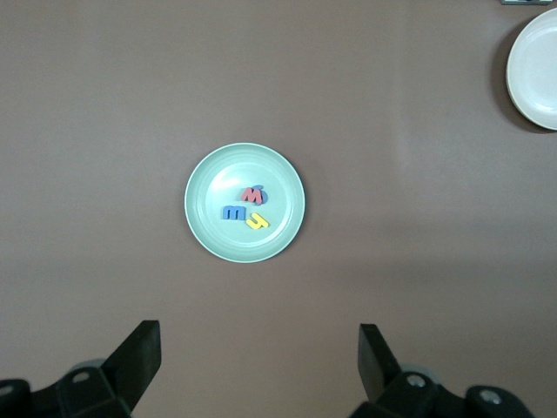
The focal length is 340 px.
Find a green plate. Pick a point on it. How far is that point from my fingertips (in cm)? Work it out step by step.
Where the fingertips would meet: at (260, 340), depth ~ 16.4 cm
Green plate: at (242, 182), depth ~ 58.0 cm
Ahead = object depth - fingertip depth = 58.0 - 16.4 = 41.6 cm
Right of the fingertips ~ -5.6 cm
Down from the fingertips ~ -11.4 cm
Distance = sqrt(ahead**2 + right**2 + down**2) = sqrt(41.6**2 + (-5.6)**2 + (-11.4)**2) = 43.5 cm
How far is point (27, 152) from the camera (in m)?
0.577
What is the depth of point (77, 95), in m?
0.572
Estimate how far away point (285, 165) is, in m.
0.561
